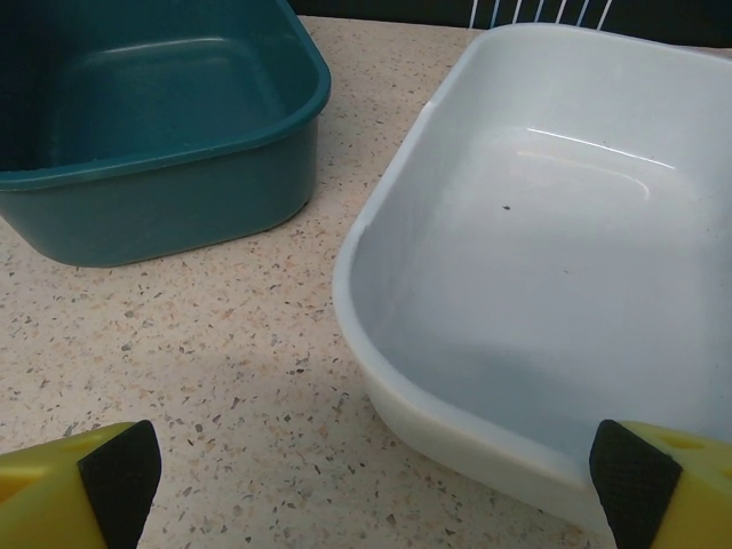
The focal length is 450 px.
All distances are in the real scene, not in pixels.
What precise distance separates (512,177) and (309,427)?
0.19 m

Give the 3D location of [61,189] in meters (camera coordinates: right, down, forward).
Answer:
(-0.112, -0.033, 0.162)

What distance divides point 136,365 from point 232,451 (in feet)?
0.18

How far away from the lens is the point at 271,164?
0.19 m

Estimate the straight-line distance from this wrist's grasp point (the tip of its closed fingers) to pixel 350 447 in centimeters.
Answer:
7.2

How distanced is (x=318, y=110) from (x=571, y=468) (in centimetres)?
15.8

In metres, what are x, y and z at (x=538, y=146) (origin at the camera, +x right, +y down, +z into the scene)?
(0.109, -0.085, 0.285)

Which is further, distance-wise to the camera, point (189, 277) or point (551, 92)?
point (551, 92)

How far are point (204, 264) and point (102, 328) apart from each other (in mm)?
51

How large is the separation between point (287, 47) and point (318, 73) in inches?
2.39

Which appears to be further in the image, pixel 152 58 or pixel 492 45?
pixel 152 58

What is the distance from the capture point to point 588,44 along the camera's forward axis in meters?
0.25

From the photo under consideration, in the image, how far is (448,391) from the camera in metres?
0.18

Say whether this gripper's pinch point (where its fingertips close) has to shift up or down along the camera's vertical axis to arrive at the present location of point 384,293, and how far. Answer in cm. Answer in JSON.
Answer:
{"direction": "up", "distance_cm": 2.9}

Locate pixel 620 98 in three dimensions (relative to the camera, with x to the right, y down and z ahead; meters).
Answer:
(0.151, -0.108, 0.265)

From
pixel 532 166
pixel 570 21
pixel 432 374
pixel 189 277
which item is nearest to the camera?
pixel 432 374

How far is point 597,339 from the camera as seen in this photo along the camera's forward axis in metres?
0.20

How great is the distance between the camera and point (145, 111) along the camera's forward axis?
0.29 meters

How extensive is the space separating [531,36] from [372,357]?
22.5 cm

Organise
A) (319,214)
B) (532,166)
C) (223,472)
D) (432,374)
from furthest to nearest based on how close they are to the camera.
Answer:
(532,166) → (319,214) → (432,374) → (223,472)

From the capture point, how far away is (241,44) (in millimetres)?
341

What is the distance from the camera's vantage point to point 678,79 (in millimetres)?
244

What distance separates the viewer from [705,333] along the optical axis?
199 mm

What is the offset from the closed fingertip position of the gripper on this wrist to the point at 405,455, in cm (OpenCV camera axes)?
(1.2, 2.8, 6.6)

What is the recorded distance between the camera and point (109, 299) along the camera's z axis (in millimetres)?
197

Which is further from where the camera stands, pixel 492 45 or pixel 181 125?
pixel 181 125

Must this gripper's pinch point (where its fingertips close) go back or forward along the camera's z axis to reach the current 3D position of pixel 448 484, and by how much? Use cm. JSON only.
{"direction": "forward", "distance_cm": 6.2}
